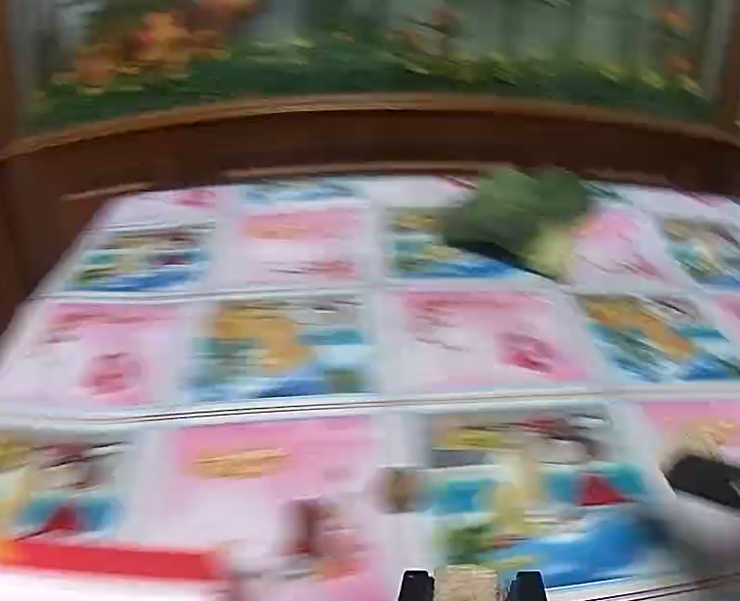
Give me the depth of the surface at <559, 11>.
Answer: 128.7 cm
What's the depth to the surface at <456, 30>?
Answer: 129.9 cm
Range to the surface at <28, 105>?
Answer: 125.1 cm
Give an estimate of the distance between the surface at <733, 212> and the surface at <456, 30>.
Answer: 88.3 cm
which is deeper the surface at <733, 212> or the surface at <358, 395>
Answer: the surface at <733, 212>
Does the gap between the lens and the surface at <334, 560> exceed 10 cm? Write 1 for yes and 0 for no.
Answer: 1
